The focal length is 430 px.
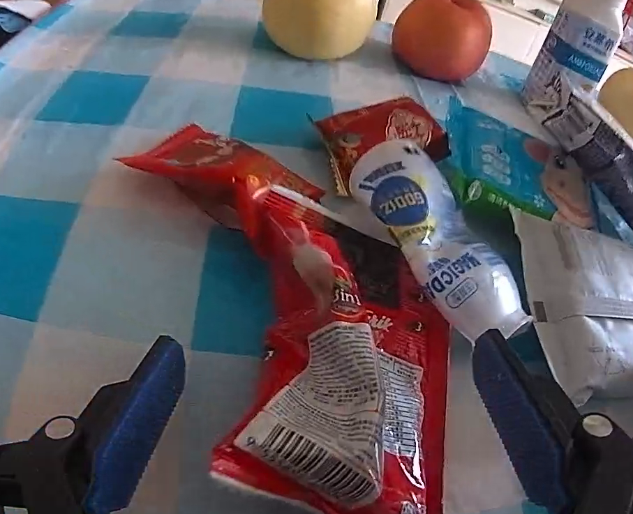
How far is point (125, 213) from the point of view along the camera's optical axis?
6.36 inches

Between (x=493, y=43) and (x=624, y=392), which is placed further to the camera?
(x=493, y=43)

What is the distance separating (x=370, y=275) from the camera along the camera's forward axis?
153 millimetres

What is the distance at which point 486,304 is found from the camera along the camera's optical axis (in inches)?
5.41

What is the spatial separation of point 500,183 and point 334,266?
0.355 ft

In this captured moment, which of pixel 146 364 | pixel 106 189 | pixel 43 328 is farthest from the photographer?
pixel 106 189

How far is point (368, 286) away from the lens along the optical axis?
0.150 metres

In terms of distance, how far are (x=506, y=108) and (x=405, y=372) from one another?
25.4 centimetres

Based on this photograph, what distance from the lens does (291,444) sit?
84mm

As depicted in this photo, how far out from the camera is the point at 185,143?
176mm

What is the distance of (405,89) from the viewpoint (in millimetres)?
278

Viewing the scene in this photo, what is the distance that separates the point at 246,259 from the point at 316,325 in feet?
0.169

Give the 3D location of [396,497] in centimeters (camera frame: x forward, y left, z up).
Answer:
(9.5, -1.9, -6.1)

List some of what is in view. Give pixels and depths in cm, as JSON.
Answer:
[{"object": "red wrapper", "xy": [336, 384], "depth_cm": 10.4}, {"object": "flattened white pouch", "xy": [605, 310], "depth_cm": 14.9}, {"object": "checked tablecloth", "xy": [6, 252], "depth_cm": 13.7}, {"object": "green-and-blue packet", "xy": [503, 168], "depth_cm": 19.3}]

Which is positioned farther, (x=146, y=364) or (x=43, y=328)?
(x=43, y=328)

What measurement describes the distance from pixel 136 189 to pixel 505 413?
161 millimetres

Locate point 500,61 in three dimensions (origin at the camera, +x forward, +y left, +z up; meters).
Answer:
(0.367, -0.184, 0.194)

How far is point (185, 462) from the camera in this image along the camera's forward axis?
0.111m
